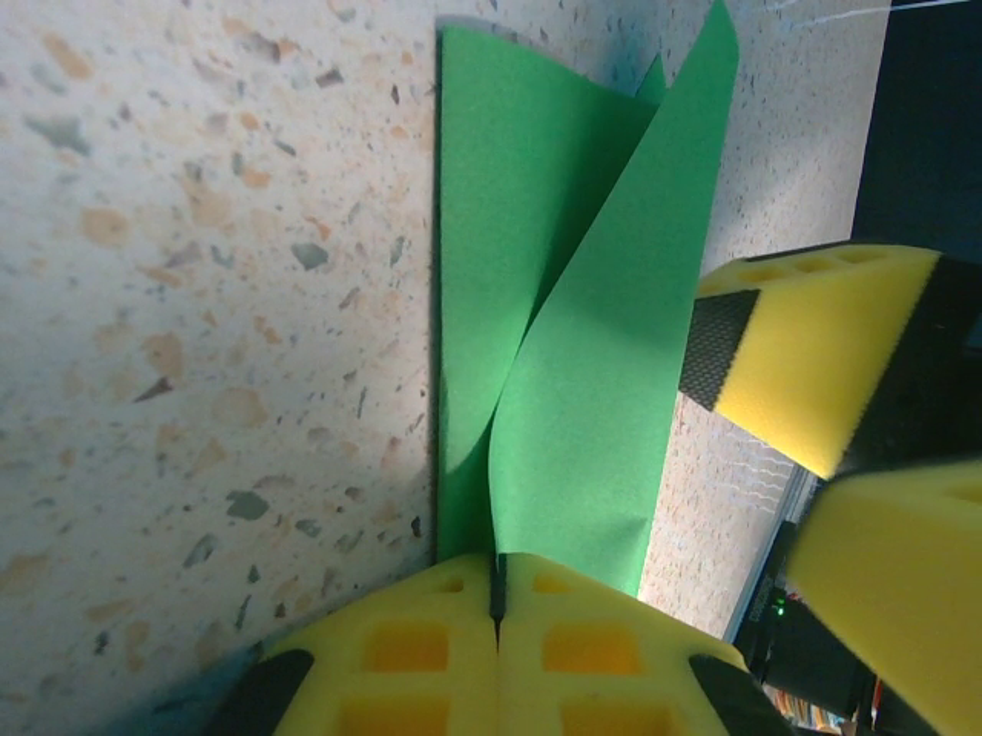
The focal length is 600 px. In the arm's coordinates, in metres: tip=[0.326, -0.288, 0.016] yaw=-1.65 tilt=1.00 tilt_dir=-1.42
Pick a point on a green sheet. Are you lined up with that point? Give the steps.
Green sheet: at (560, 167)
Where the gripper would land if lowered vertically: (461, 570)
Gap right in the picture ≈ 0.020 m
Gap up in the picture ≈ 0.063 m
Picture right, in the arm's axes = (cos(yaw), sin(yaw)) = (cos(-1.65), sin(-1.65)) = (-0.079, -0.997)
Picture up, in the arm's axes = (-sin(yaw), cos(yaw)) = (0.997, -0.079)
Move = gap right × picture right + gap up × picture up = 0.020 × (-0.079, -0.997) + 0.063 × (0.997, -0.079) = (0.061, -0.025) m
New position = tip + move = (0.326, -0.288) + (0.061, -0.025) = (0.387, -0.313) m
Length of the move = √(0.061² + (-0.025)²) = 0.066 m
Lined up (within 0.02 m)? 0.066 ≥ 0.02, so no
